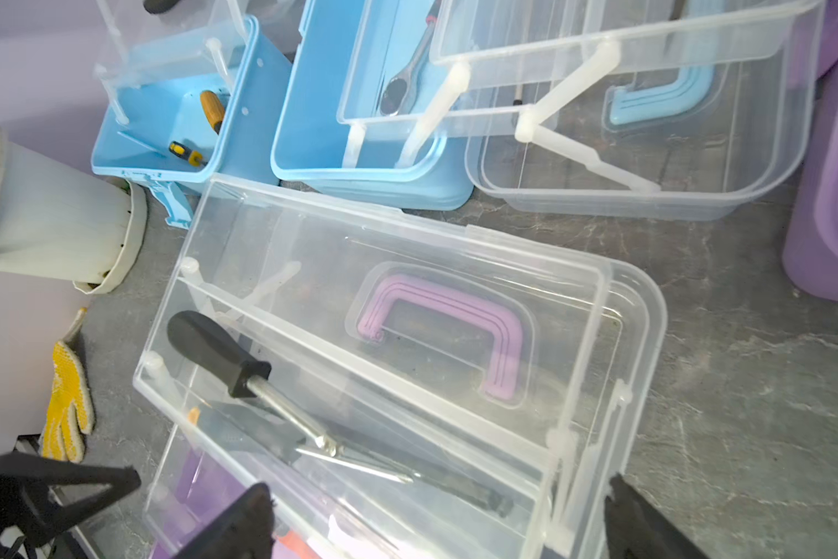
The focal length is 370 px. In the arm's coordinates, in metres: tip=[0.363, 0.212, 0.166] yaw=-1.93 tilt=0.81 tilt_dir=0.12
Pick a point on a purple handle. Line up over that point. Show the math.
Purple handle: pixel (468, 308)
Spot straight below the gripper: (546, 442)
Gap right in the picture ≈ -0.048 m
Gap up in the picture ≈ 0.081 m
Picture right, in the arm's axes = (cos(yaw), sin(yaw)) = (cos(-1.93), sin(-1.93)) = (-0.352, -0.936)
Picture up, in the arm's axes = (-sin(yaw), cos(yaw)) = (0.936, -0.352)
Move = gap right · picture right + gap up · picture up = -0.048 · (-0.352, -0.936) + 0.081 · (0.936, -0.352) = (0.093, 0.016) m
Target = tip + move = (0.363, 0.212) + (0.093, 0.016) = (0.456, 0.228) m
Length of the move = √(0.093² + 0.016²) = 0.094 m
Lined up before moving (within 0.02 m)? 0.094 ≥ 0.02, so no
